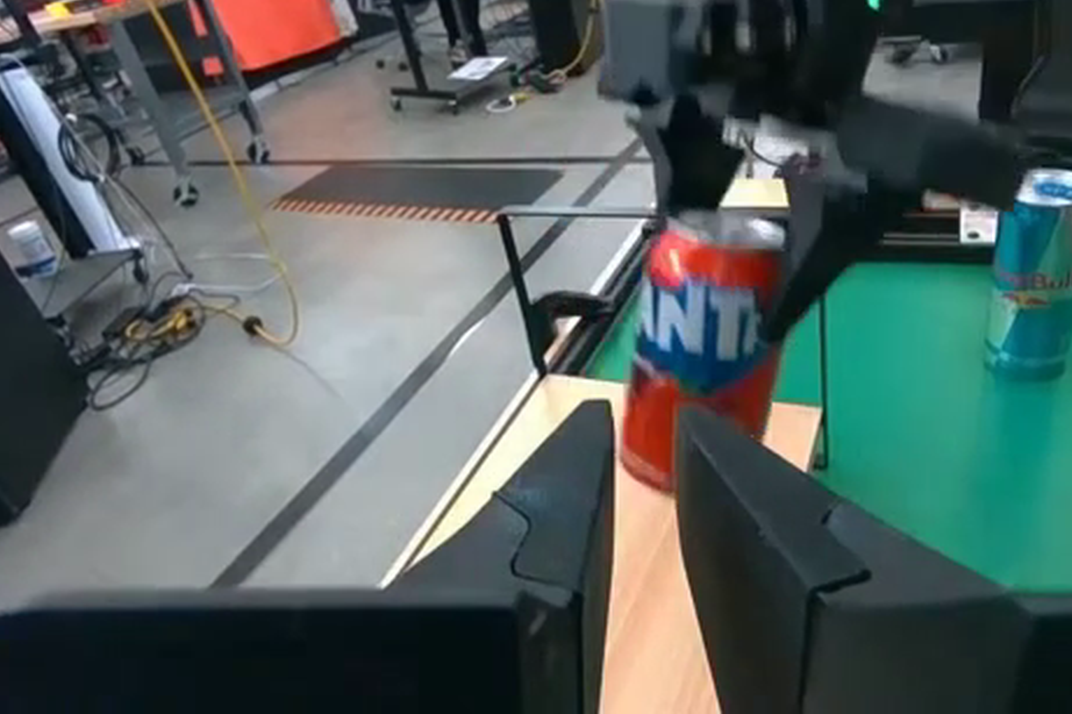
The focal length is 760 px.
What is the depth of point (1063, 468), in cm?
44.4
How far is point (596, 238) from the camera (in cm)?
263.5
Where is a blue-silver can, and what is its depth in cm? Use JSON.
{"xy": [1045, 233], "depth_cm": 46.0}
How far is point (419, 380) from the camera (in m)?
2.15
